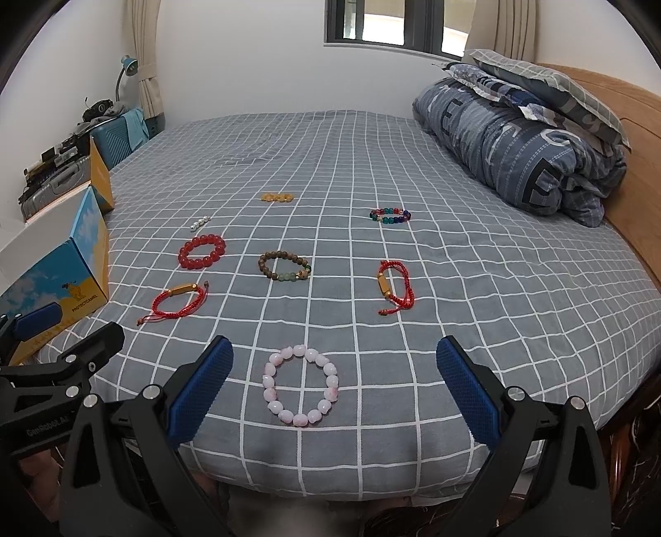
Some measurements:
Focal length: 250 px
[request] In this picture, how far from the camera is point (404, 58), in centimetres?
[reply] 89.3 centimetres
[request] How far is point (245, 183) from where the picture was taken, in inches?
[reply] 21.9 inches
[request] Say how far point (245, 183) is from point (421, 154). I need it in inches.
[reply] 24.6 inches
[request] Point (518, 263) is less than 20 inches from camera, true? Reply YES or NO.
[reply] YES
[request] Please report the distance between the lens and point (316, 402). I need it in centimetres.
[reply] 19.3 centimetres
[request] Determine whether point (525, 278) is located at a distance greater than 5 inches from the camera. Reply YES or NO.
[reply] YES
